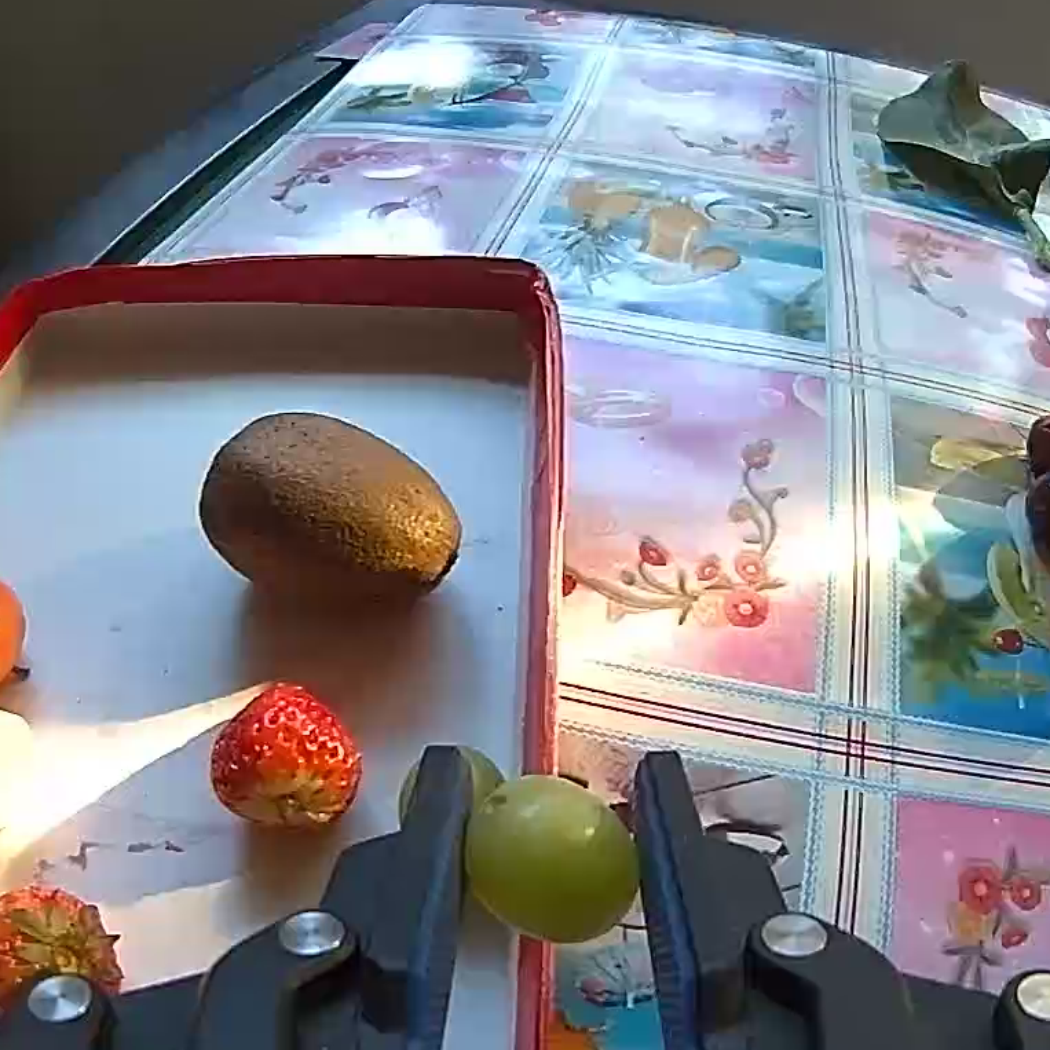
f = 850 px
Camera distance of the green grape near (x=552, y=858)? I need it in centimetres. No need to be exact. approx. 10 cm
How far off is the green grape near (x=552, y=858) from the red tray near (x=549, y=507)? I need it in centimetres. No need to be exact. approx. 10 cm
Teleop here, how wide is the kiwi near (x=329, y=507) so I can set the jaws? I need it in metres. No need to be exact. approx. 0.06 m
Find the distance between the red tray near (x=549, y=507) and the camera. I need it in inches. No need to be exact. approx. 8 in
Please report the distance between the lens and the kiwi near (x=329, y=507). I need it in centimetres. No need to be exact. approx. 18 cm
